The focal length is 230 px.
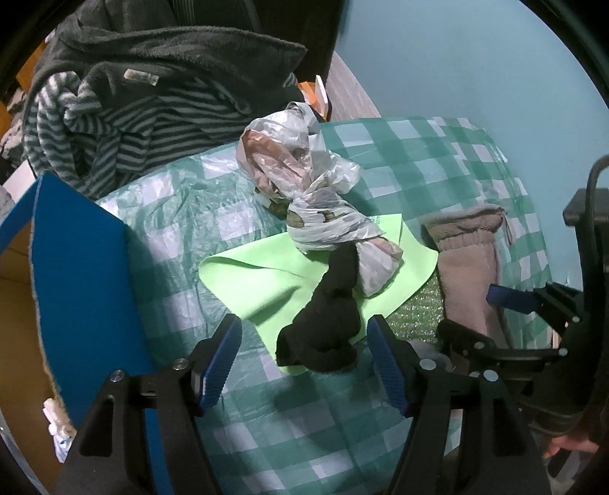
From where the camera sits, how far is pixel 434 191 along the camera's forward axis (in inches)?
8.44

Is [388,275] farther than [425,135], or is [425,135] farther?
[425,135]

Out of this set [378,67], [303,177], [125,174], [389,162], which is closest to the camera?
[303,177]

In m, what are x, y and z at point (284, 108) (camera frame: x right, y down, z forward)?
(-0.031, -0.238, 0.322)

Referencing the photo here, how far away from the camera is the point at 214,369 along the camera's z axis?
78mm

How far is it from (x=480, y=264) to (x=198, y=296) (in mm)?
225

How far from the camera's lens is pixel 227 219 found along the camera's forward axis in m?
0.19

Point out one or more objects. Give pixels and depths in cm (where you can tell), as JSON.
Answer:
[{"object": "light green sheet", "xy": [244, 274], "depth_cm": 17.6}, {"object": "black sock", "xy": [324, 328], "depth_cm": 13.6}, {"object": "knotted plastic bag", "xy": [305, 187], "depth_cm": 14.3}, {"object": "green checked plastic cloth", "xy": [419, 160], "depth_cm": 22.2}, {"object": "blue box", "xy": [80, 267]}]

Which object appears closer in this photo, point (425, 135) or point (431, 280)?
point (431, 280)

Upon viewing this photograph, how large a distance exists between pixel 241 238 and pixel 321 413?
0.524 ft

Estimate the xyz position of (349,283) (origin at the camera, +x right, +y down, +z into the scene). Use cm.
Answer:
(2.9, 1.7, 14.2)

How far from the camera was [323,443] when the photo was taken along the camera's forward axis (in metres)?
0.15

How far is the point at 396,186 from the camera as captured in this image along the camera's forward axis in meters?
0.21

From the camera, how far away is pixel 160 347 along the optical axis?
0.523ft

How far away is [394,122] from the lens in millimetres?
232

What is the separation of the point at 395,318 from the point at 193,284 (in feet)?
0.54

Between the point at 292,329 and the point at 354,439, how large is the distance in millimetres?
127

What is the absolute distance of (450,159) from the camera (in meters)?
0.23
